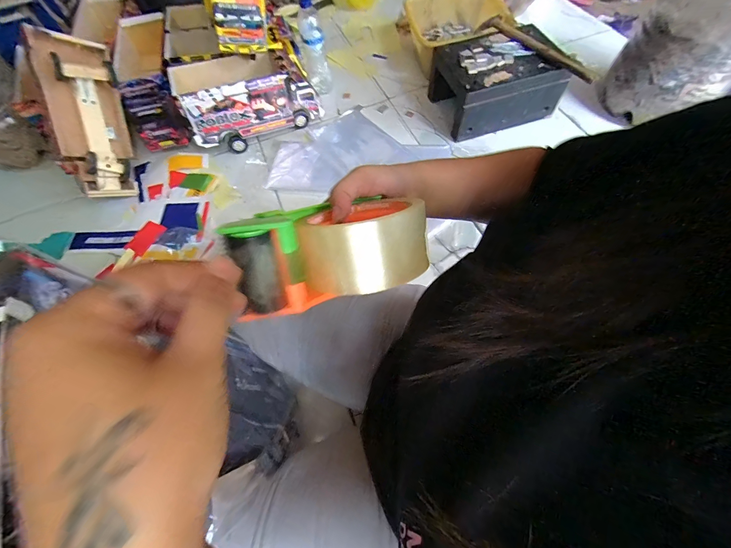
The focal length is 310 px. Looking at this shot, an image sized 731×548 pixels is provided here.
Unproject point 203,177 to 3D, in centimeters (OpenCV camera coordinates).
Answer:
(-43.9, -26.3, 83.7)

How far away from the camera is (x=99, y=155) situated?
71.3cm

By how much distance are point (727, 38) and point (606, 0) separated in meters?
1.361

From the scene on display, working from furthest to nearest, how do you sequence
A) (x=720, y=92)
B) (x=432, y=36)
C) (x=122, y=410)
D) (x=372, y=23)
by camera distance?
(x=372, y=23), (x=432, y=36), (x=720, y=92), (x=122, y=410)

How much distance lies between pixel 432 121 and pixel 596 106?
1.348 feet

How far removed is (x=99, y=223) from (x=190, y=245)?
0.890ft

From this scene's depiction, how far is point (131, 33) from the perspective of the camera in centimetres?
83.6

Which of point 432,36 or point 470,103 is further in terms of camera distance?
point 432,36

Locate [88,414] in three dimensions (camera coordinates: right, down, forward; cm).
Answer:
(-7.8, 4.0, 8.7)

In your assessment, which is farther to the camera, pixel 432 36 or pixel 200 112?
pixel 432 36

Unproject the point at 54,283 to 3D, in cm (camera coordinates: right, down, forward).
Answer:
(-18.5, 0.6, 18.4)

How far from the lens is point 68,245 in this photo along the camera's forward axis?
29.30 inches

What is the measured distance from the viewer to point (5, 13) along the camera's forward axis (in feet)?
2.616

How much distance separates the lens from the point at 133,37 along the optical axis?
2.771 ft

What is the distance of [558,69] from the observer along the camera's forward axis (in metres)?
0.747

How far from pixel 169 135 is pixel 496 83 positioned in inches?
32.26

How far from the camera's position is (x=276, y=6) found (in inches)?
46.39

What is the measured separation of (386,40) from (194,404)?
126.3 centimetres

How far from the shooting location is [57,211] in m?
0.814

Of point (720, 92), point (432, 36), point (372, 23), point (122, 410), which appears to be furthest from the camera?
point (372, 23)

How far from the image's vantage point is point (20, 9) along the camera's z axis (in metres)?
0.807

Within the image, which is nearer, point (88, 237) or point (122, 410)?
point (122, 410)

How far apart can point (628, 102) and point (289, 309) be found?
100.7 centimetres
